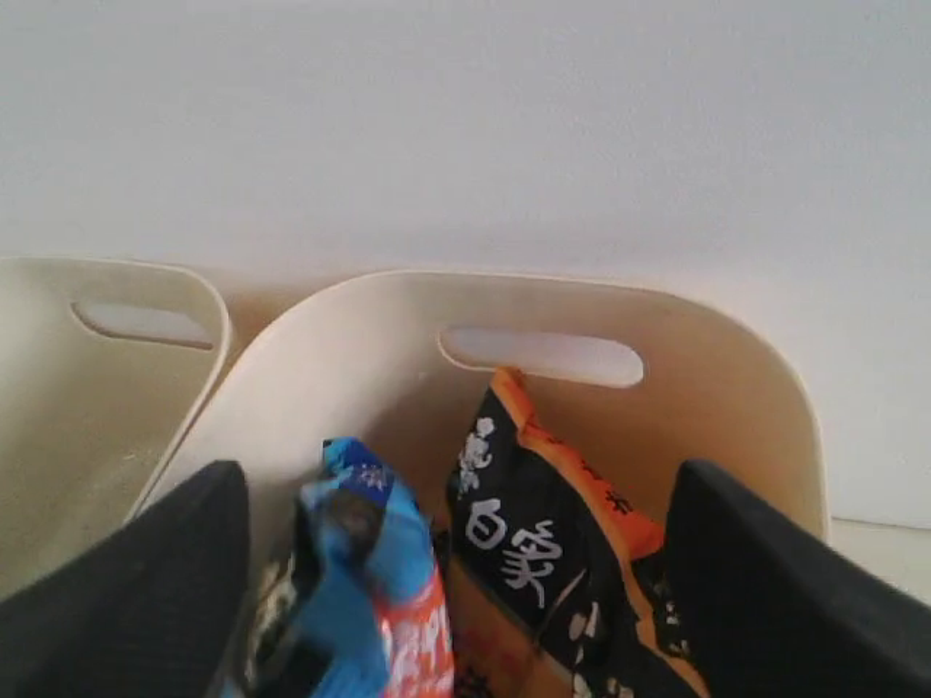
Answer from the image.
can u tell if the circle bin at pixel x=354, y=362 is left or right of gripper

left

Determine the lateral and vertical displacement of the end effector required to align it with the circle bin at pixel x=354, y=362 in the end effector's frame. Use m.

left by 0.038 / down by 0.034

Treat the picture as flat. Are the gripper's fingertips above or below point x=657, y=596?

above

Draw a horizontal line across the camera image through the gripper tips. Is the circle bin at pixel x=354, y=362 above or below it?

above

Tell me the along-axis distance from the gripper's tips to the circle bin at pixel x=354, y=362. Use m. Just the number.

0.137

